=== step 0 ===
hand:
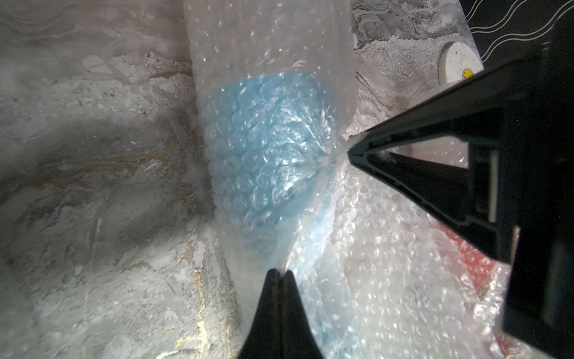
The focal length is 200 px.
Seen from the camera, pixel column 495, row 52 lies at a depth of 38.5 cm.
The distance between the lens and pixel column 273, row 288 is 8.0 cm.
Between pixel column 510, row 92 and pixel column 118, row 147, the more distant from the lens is pixel column 118, row 147.
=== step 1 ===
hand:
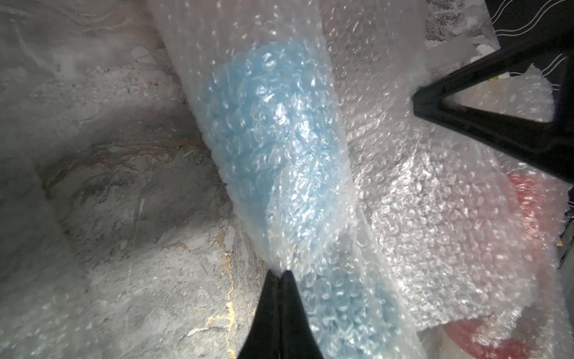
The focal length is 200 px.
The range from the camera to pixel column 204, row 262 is 15.3 cm.
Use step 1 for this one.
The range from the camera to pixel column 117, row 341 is 13.1 cm.
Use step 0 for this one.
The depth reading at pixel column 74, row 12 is 13.6 cm.
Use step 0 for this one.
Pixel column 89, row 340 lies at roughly 12.5 cm from the camera.
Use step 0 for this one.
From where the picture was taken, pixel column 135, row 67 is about 14.7 cm away.
